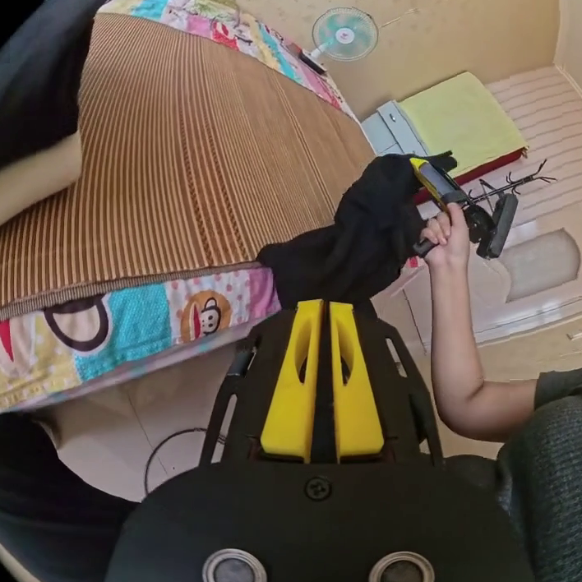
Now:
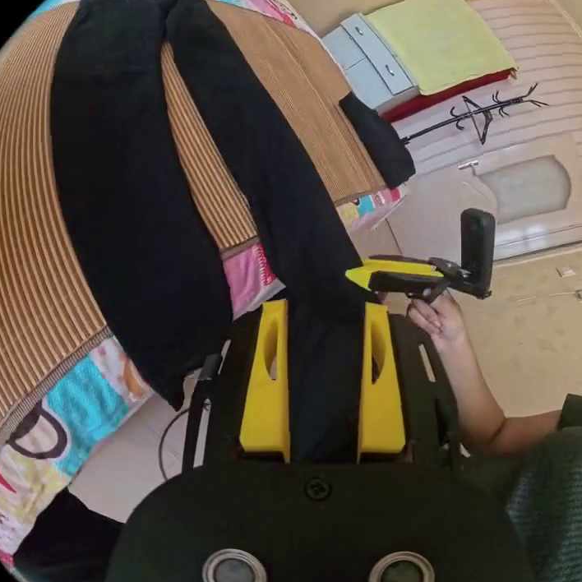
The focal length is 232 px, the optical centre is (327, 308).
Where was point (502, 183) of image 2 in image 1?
[515, 260]
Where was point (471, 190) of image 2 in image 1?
[487, 269]
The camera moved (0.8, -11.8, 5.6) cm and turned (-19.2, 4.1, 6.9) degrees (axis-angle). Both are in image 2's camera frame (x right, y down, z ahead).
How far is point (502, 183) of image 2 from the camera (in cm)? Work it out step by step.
In image 1: (515, 260)
Lens distortion: too large to triangulate
Depth by eye ≈ 162.0 cm
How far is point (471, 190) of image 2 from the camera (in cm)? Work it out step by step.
In image 1: (487, 269)
Lens distortion: too large to triangulate
Depth by eye ≈ 181.2 cm
